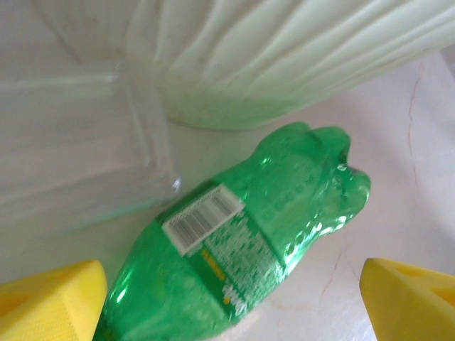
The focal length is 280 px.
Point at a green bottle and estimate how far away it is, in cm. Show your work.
Pixel: (270, 227)
Endpoints: (184, 197), (270, 293)
Span in the image = √((270 − 184)² + (293 − 197)²) = 129 px
Actual span ≈ 5.4 cm
Depth = focal length × actual span / span in the image = 280 × 5.4 / 129 = 11.7 cm
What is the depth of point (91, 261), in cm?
8.8
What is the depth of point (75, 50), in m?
0.143
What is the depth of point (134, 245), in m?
0.118
